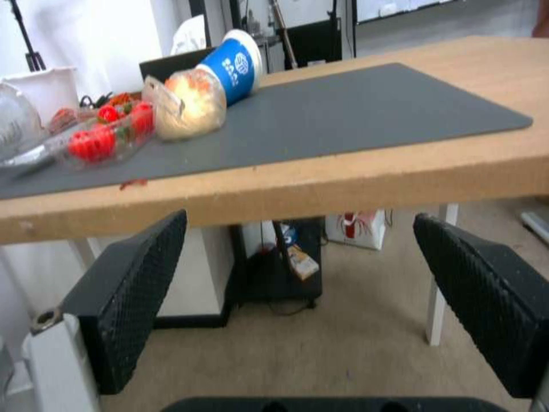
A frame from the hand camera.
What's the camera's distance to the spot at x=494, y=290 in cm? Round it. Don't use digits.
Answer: Eight centimetres.
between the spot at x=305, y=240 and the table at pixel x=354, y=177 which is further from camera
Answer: The spot at x=305, y=240.
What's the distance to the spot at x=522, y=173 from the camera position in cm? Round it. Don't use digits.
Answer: Fifteen centimetres.
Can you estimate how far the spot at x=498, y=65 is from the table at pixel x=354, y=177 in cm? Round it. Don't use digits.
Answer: Twenty-nine centimetres.
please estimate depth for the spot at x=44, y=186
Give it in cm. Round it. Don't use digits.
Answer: Twenty-eight centimetres.
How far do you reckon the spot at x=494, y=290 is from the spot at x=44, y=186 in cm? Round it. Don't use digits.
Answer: Thirty-seven centimetres.
